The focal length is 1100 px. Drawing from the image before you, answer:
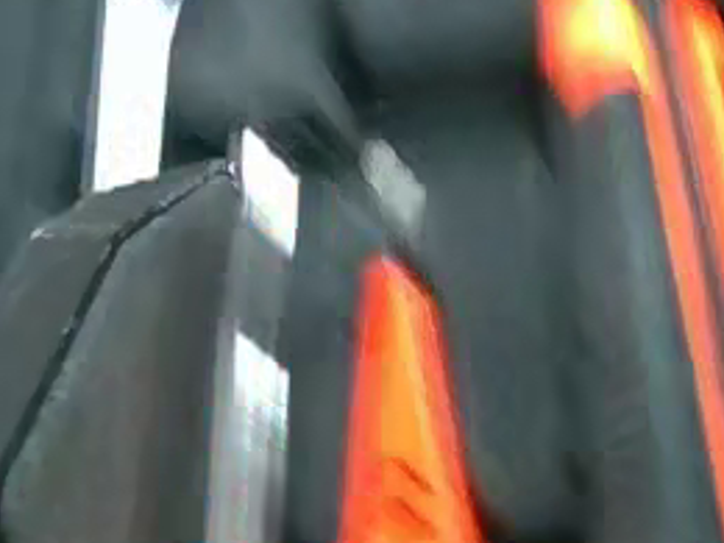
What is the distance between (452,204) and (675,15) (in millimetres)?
43

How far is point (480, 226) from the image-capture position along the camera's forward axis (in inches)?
5.88

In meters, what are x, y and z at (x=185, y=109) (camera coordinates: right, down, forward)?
(-0.027, -0.025, 0.171)

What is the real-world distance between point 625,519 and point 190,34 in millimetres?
101

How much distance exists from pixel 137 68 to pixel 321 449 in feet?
0.233

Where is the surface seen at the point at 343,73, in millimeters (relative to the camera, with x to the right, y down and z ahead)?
(-3, -30, 168)

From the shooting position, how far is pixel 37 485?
0.067 metres

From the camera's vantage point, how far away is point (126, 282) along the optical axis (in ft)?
0.257

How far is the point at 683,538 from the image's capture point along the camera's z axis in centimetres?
12.2

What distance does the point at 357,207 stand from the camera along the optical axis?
0.158m

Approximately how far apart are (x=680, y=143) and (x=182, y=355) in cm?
8.0

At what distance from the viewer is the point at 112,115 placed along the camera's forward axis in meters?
0.177

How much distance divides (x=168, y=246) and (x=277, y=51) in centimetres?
8.6

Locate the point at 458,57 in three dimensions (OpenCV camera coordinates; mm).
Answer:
(15, -33, 165)

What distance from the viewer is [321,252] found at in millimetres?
155

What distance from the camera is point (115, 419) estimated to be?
0.248 ft

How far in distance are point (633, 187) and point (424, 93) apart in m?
0.039

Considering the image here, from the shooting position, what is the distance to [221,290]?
0.105m
